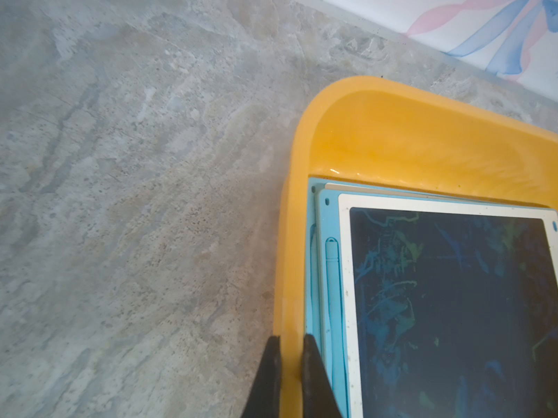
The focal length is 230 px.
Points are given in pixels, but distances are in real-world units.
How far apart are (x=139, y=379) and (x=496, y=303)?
0.795 feet

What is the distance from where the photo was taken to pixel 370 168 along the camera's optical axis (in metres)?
0.177

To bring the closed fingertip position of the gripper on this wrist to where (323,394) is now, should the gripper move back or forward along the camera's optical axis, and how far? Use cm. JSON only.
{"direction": "back", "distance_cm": 3.1}

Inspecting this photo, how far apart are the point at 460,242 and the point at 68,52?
289mm

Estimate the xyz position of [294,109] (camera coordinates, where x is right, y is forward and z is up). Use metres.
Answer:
(0.013, 0.186, 0.074)

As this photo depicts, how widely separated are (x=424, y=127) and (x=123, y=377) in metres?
0.214

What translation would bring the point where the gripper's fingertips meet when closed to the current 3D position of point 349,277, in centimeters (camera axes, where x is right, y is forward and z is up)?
(4.0, 5.1, 1.1)

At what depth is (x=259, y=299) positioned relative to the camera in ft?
0.487

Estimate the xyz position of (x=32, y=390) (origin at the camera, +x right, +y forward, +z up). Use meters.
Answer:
(-0.116, 0.114, -0.080)

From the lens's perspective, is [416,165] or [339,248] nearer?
[339,248]

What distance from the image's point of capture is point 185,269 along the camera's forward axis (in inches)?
5.58

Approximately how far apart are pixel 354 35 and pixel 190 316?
0.263 meters

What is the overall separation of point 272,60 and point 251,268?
153mm

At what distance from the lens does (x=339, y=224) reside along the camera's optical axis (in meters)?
0.152

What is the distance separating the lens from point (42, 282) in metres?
0.124

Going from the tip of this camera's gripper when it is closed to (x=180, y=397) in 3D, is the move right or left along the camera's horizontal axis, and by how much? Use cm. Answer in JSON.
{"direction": "left", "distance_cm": 5.8}

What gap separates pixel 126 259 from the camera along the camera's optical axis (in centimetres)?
13.5

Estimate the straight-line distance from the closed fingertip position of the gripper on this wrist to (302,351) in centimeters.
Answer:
1.3

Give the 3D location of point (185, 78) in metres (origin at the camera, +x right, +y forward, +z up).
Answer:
(-0.065, 0.167, 0.085)

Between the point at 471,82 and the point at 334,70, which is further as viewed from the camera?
the point at 471,82

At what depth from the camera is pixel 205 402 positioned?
13.0cm

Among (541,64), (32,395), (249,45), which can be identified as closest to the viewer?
(32,395)

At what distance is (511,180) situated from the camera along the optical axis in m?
0.181

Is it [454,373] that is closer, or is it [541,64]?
[454,373]

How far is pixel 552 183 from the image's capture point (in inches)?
7.20

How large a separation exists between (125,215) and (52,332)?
62mm

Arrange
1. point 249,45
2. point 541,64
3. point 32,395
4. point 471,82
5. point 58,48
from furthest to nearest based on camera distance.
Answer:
point 541,64 → point 471,82 → point 249,45 → point 58,48 → point 32,395
